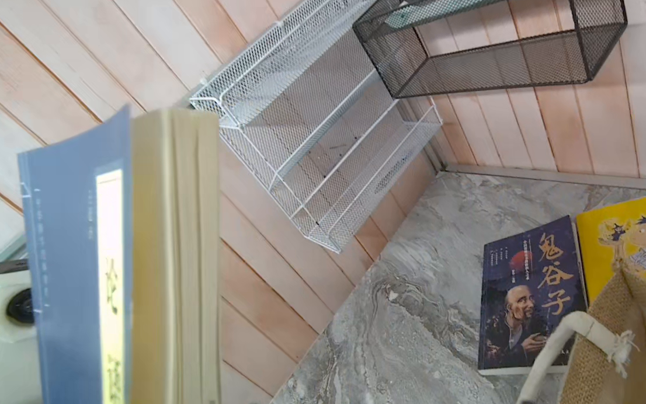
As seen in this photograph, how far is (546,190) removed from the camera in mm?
652

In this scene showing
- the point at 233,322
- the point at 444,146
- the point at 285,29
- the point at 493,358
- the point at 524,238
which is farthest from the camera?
the point at 444,146

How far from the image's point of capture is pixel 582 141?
604 millimetres

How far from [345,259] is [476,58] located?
0.445 meters

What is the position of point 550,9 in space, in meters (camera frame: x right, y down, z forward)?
(0.330, -0.261, 0.518)

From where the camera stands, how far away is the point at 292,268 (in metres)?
0.773

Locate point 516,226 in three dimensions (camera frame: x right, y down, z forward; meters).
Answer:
(0.340, 0.040, 0.639)

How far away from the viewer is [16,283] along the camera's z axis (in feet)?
0.795

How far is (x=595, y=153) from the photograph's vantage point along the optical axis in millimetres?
601

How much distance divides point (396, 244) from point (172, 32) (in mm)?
521

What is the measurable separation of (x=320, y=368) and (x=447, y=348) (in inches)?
9.76

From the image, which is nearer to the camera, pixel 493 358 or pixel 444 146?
pixel 493 358

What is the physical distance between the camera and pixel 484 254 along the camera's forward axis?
0.629 metres

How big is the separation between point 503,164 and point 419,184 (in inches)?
7.68

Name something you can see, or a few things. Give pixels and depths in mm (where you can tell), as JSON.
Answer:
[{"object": "dark book", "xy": [528, 294], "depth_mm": 523}, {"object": "white rope handle", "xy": [539, 373]}]

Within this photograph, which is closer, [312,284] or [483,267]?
[483,267]

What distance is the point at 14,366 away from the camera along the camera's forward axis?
0.234m

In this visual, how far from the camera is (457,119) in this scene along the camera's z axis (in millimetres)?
797
